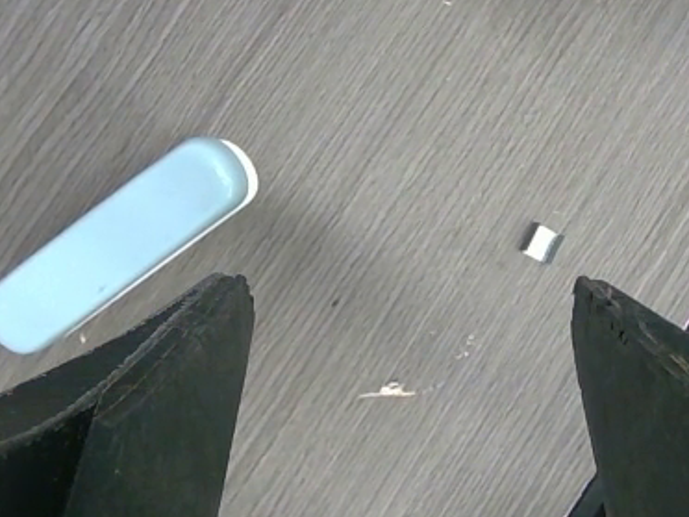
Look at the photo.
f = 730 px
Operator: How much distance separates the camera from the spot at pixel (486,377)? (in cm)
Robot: 31.6 cm
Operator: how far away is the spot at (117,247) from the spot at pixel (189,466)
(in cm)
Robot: 15.3 cm
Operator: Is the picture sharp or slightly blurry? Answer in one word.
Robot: Blurry
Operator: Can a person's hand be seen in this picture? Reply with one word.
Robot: No
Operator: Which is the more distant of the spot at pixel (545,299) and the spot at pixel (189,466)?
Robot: the spot at pixel (545,299)
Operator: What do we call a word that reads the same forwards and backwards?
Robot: A word that reads the same in both directions is called a palindrome.
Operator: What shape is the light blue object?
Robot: Long with rounded corners
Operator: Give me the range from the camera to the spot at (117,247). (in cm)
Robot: 25.5 cm
